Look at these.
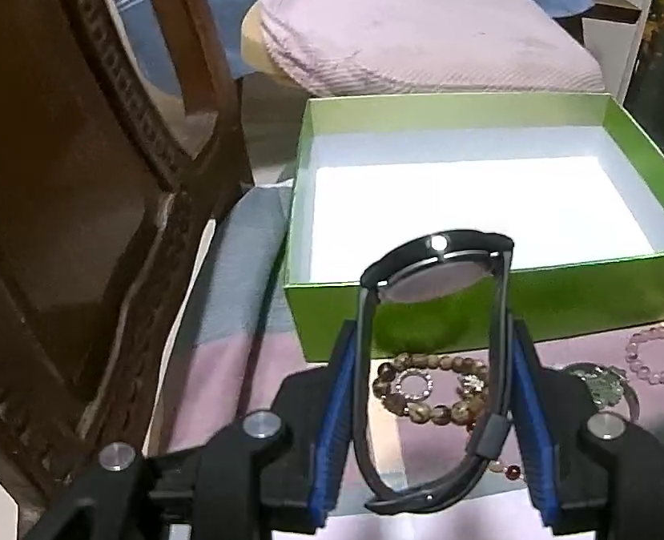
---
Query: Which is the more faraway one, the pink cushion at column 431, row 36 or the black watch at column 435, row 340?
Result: the pink cushion
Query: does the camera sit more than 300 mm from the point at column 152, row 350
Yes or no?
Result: no
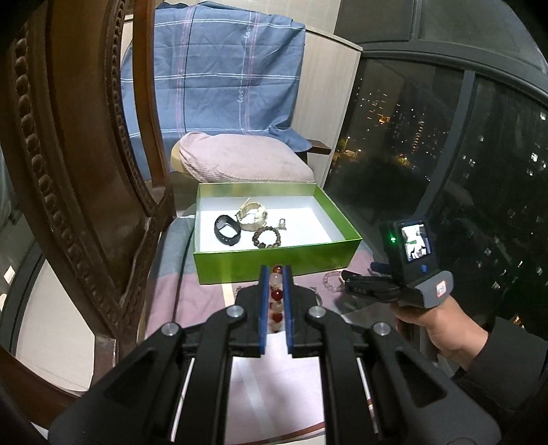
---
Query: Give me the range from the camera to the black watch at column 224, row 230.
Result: approx. 414 mm
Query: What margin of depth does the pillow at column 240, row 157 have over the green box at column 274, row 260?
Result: approx. 235 mm
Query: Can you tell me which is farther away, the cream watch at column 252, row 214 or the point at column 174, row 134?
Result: the point at column 174, row 134
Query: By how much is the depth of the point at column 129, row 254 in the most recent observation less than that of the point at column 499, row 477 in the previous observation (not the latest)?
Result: 44 mm
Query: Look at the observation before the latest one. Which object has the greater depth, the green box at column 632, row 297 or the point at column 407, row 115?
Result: the point at column 407, row 115
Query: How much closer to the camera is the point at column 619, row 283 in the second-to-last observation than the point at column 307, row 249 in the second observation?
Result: 63 mm
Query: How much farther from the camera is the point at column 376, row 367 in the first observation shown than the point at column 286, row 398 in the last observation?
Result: 114 mm
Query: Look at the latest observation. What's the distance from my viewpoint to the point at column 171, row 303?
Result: approx. 239 mm
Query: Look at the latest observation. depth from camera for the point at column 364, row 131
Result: approx. 1058 mm
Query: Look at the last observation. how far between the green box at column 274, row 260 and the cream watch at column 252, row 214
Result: approx. 161 mm
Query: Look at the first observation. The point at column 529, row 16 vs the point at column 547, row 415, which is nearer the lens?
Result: the point at column 547, row 415
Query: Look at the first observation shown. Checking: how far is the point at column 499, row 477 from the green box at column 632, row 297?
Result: approx. 137 mm
